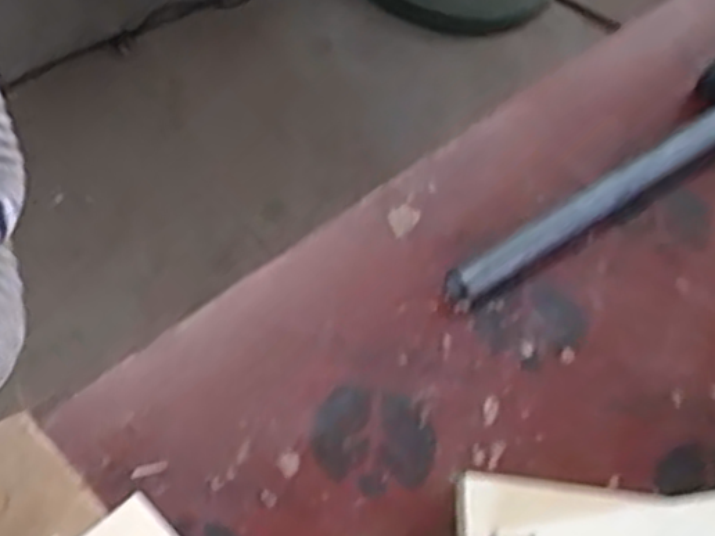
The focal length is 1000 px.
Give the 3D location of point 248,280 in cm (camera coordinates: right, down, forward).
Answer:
(-6.7, 0.8, 61.7)

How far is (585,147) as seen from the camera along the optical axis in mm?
699

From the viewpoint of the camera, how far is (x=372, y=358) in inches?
23.56

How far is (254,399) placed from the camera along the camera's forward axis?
57.4 cm

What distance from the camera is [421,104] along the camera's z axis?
1.672 meters

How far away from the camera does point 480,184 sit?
26.57 inches

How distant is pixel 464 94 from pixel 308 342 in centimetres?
116.2

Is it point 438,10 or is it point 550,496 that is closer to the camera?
point 550,496

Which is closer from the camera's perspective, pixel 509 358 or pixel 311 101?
pixel 509 358

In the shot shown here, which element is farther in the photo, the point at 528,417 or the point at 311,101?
the point at 311,101

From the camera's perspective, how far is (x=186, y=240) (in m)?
1.547

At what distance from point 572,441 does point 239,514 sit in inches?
7.82

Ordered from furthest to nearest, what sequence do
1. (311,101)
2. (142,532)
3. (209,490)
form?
(311,101), (209,490), (142,532)

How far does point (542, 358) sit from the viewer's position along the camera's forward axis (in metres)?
0.622

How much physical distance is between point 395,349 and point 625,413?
0.455ft

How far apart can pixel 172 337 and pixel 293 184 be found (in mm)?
1036

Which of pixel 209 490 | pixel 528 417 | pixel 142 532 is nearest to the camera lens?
pixel 142 532

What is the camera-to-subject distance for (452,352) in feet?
1.979

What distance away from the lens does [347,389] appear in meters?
0.584

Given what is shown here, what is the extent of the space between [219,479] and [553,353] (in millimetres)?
218

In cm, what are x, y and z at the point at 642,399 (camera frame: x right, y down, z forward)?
(16.6, 7.9, 62.3)

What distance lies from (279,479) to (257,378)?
2.55 inches

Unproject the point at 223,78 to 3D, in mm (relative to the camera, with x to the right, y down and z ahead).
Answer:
(-227, -320, 1704)
